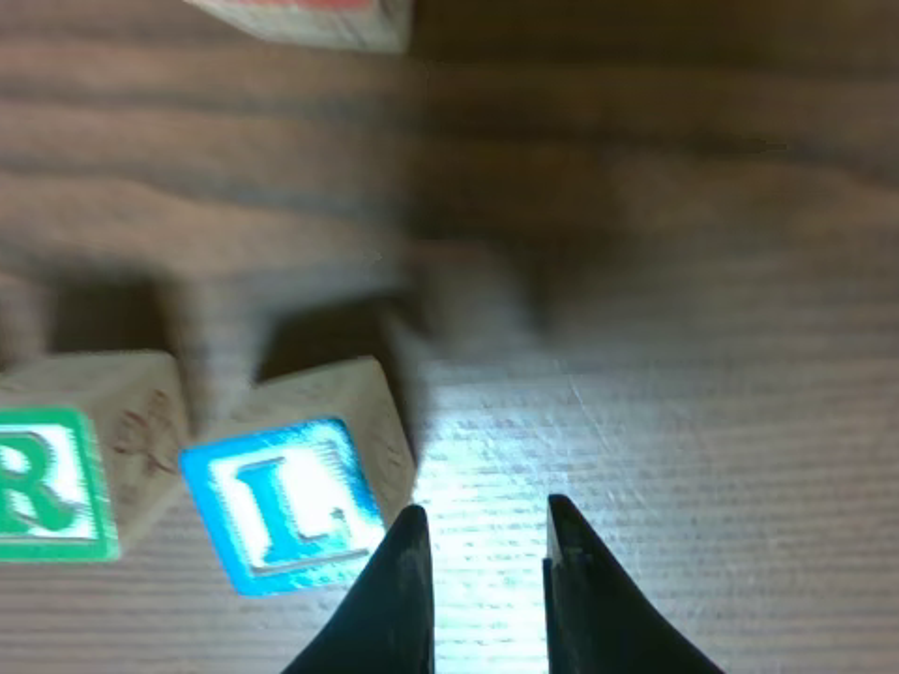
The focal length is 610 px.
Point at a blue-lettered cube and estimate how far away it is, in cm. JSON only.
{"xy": [300, 468], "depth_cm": 10.1}
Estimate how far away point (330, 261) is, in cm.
12.2
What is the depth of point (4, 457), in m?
0.104
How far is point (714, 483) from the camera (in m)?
0.131
